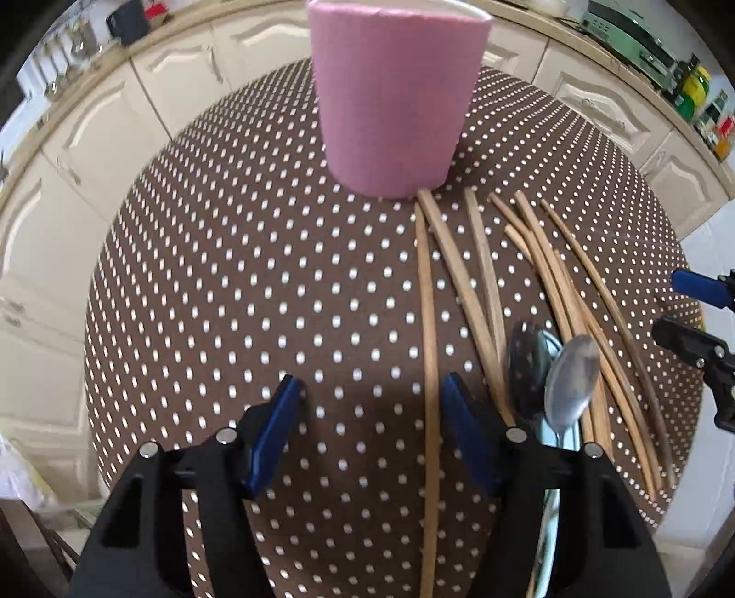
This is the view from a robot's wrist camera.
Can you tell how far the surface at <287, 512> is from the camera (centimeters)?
Approx. 8.7 cm
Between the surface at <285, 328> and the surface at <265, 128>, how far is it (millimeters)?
Approx. 143 mm
